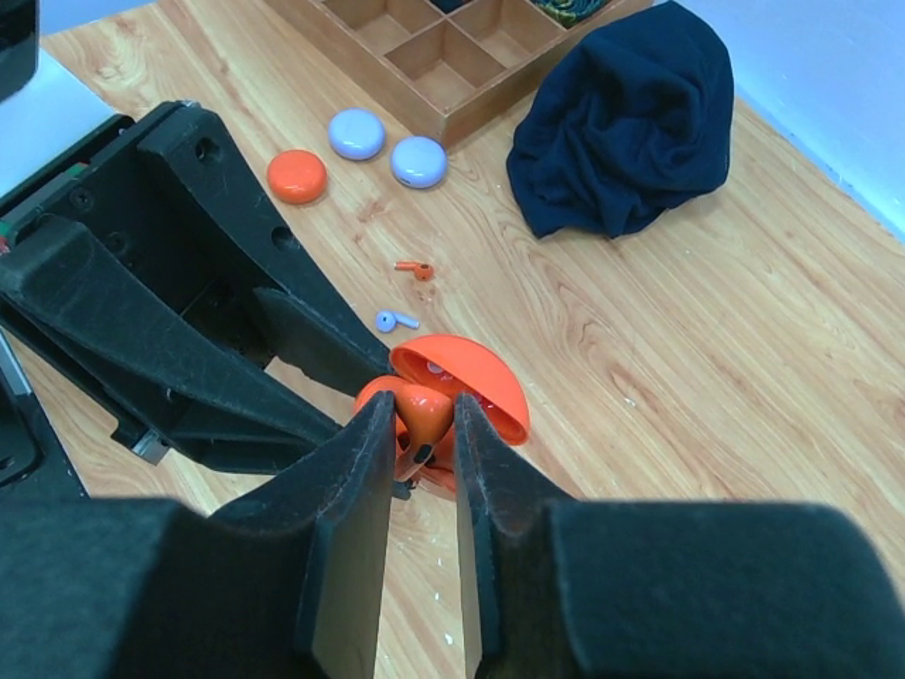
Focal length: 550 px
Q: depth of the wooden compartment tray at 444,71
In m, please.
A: around 0.547 metres
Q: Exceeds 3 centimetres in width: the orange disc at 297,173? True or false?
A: true
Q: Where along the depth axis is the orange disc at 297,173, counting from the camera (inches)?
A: around 18.0 inches
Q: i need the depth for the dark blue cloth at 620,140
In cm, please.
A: around 44.3 centimetres
